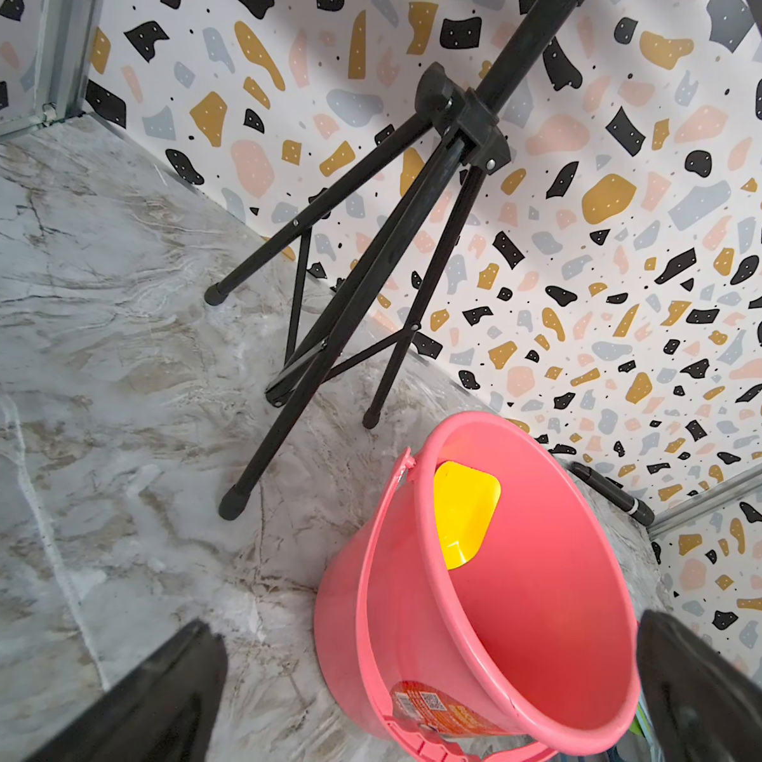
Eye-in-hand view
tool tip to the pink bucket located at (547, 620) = 309 millimeters
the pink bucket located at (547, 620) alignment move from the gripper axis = right by 97 millimeters, down by 232 millimeters
